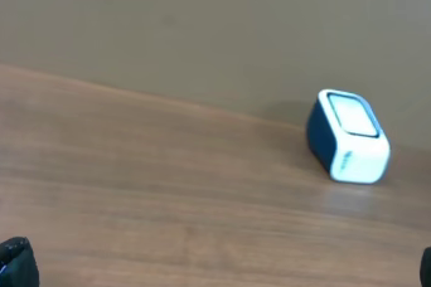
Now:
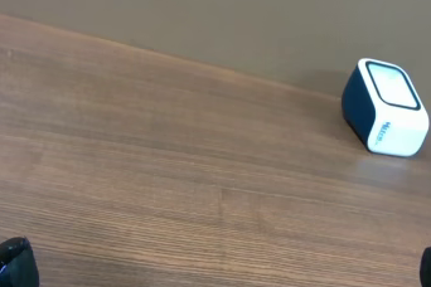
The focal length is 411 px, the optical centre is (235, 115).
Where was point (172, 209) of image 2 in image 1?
[135, 251]
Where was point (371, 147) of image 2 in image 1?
[334, 176]
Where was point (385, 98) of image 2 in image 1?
[346, 128]
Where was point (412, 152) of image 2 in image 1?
[375, 179]
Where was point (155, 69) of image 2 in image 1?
[120, 107]
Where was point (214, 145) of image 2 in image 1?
[179, 182]
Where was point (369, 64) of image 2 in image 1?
[330, 95]
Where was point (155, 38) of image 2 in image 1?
[120, 76]
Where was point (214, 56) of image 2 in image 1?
[179, 91]
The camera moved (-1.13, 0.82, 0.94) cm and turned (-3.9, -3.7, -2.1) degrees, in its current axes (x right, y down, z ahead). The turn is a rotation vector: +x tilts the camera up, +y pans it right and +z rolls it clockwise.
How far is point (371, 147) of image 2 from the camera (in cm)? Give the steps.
In image 1: (334, 176)
Lens distortion: small
Corrected for the turn = (334, 176) rotated by (3.9, 3.7, 2.1) degrees = (360, 153)
Disparity in x = 360 − 371 = -11 px
Pixels from centre = 360 − 235 = 125 px
Depth = (focal length × move right − pixels from centre × move ahead) / disparity = (411 × (-1.13) − 125 × 0.94) / (-11) = (-464.43 − 117.5) / (-11) = -581.93 / (-11) = 52.9 cm
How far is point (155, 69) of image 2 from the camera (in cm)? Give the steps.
In image 1: (120, 107)
Lens distortion: small
Corrected for the turn = (120, 107) rotated by (3.9, 3.7, 2.1) degrees = (149, 76)
Disparity in y = 76 − 69 = 7 px, too small to triangulate
Estimated depth ≈ 55.7 cm
